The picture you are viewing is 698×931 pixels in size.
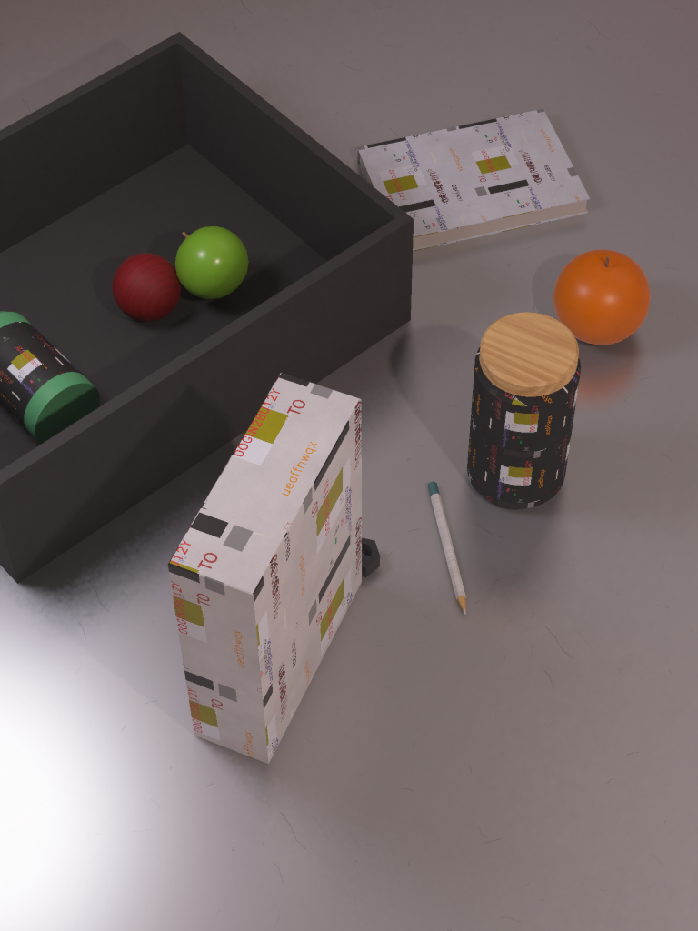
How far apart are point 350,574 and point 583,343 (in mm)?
323

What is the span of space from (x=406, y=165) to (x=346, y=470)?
48.0 cm

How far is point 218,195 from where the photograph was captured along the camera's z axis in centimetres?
161.8

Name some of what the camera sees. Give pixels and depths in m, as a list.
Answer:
- box [271, 565]: 1.125 m
- ball [146, 287]: 1.487 m

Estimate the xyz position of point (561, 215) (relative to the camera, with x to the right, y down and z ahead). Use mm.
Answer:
(186, -219, 1601)

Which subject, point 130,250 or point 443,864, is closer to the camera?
point 443,864

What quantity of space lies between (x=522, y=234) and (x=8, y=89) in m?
0.507

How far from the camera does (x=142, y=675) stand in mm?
1328

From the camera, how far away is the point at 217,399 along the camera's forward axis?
1.406m

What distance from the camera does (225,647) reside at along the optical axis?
3.856 ft

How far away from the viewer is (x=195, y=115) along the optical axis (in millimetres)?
1615

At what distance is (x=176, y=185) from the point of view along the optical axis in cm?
162.6

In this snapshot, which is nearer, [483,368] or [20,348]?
[483,368]

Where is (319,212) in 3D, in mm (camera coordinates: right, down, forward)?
(-25, -212, 1532)

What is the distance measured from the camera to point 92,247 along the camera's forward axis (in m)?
1.581

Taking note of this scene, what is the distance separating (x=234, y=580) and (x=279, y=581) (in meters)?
0.048

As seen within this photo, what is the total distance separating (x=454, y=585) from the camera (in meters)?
1.366

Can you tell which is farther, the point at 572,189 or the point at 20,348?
the point at 572,189
